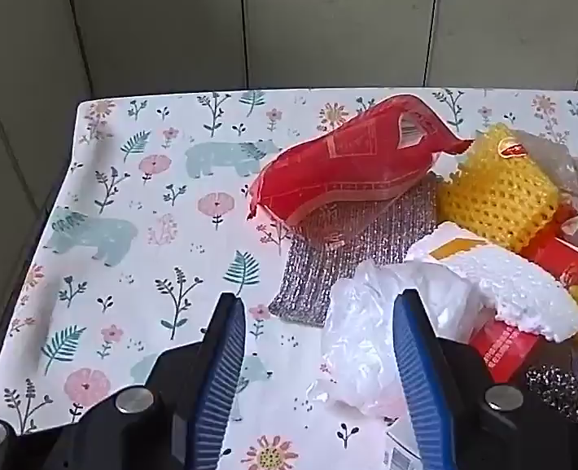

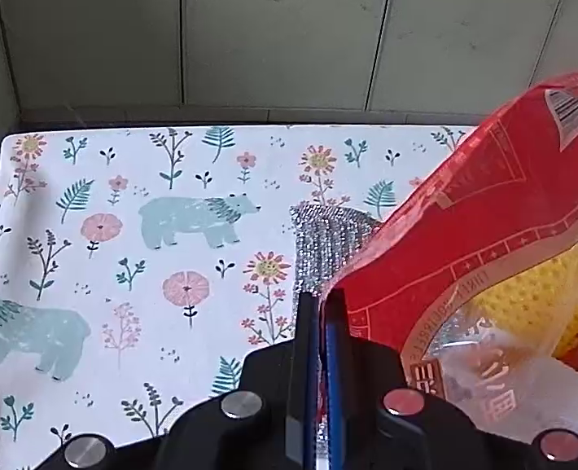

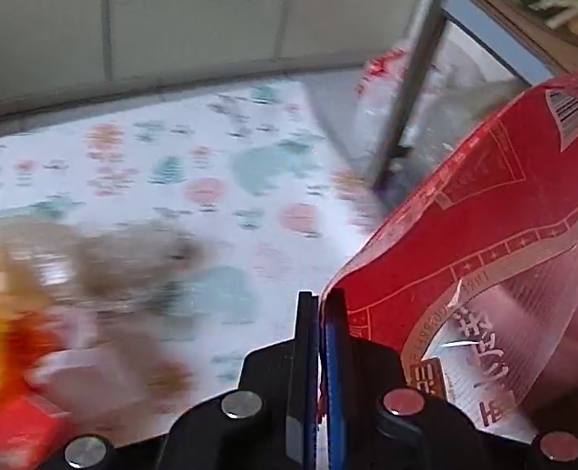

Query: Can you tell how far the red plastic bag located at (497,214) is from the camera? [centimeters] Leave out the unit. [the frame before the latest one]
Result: 12
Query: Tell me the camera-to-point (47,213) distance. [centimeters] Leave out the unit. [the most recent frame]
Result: 27
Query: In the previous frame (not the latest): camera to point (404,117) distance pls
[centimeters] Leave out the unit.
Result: 110
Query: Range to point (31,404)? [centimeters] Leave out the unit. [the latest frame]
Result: 17
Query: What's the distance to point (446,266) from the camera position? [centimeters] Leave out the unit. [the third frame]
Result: 13
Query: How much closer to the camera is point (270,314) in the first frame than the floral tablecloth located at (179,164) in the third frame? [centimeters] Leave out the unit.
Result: 6
